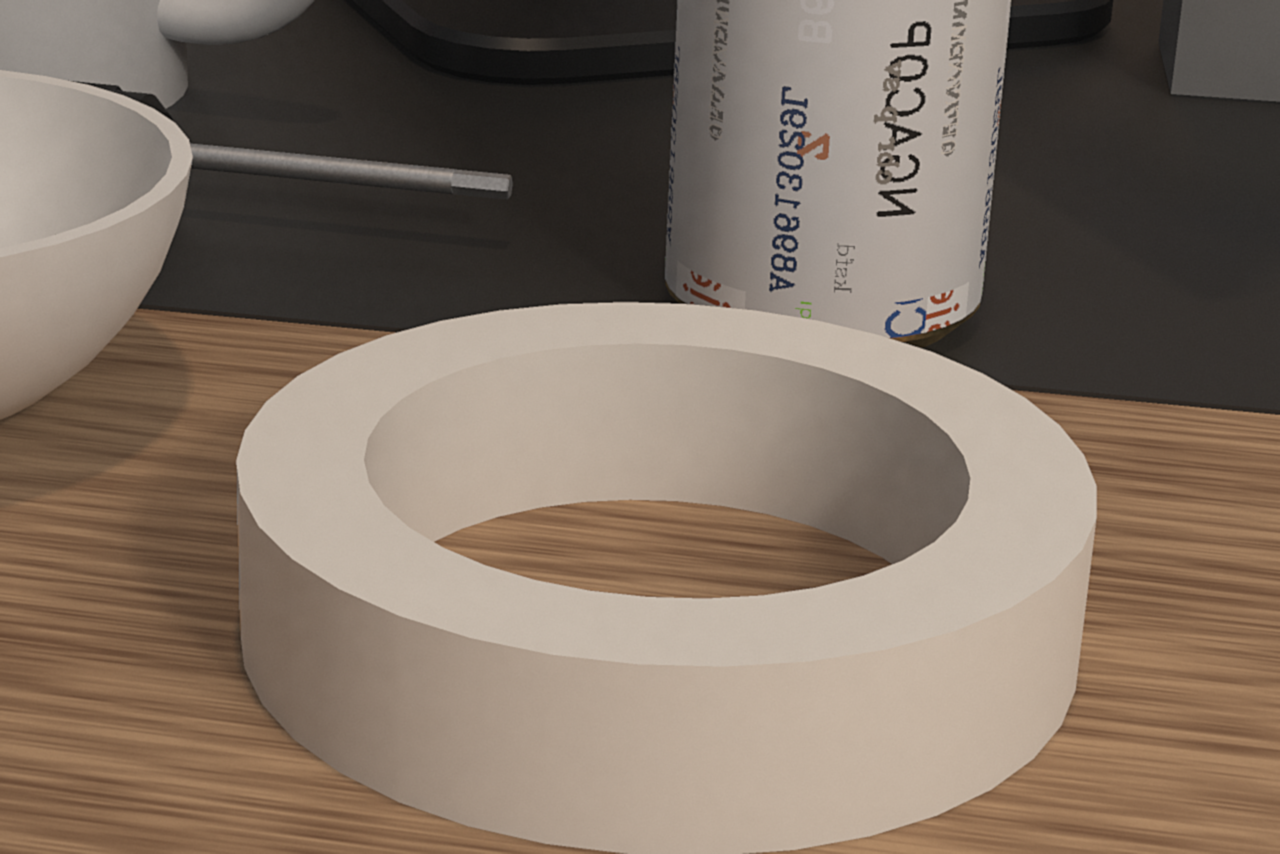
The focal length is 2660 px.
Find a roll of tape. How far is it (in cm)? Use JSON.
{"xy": [662, 678], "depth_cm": 28.7}
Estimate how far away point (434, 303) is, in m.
0.444
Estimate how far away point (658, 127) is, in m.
0.537
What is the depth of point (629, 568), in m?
0.360
